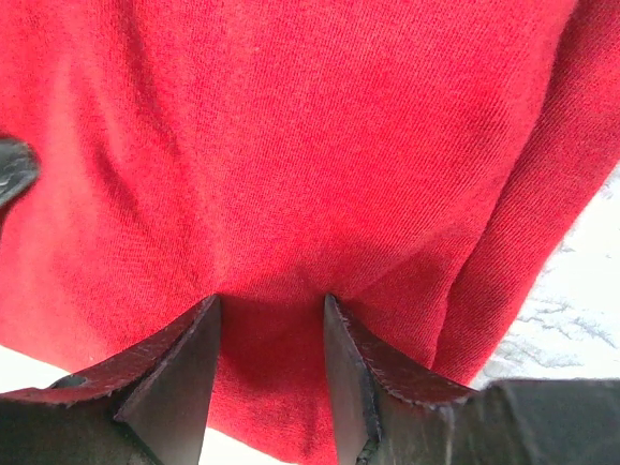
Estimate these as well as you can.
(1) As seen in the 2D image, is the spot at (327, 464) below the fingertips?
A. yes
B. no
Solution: A.
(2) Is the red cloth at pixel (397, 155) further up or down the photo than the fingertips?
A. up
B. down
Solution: A.
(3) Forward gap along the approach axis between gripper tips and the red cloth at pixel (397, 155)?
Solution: 0.8 centimeters
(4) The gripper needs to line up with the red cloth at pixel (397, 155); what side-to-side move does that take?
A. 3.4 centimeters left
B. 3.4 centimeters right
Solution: B.
